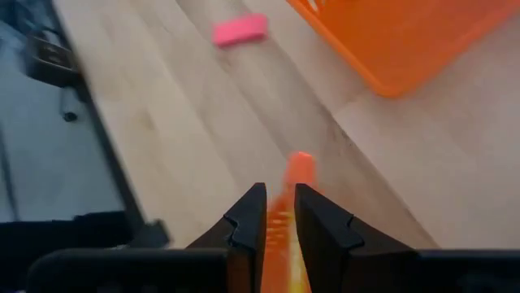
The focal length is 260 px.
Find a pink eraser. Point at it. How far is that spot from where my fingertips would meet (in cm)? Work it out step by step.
Where the fingertips would meet: pixel (283, 193), depth ≈ 10.9 cm
Pink eraser: pixel (240, 29), depth ≈ 23.2 cm
Ahead = object depth - fingertip depth = 23.2 - 10.9 = 12.3 cm
Right of the fingertips ≈ -2.5 cm
Down from the fingertips ≈ -12.4 cm
Total distance = sqrt(ahead^2 + right^2 + down^2) = sqrt(12.3^2 + (-2.5)^2 + (-12.4)^2) = 17.6 cm
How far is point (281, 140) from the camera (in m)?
0.21
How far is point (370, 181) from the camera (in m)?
0.18
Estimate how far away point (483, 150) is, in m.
0.15
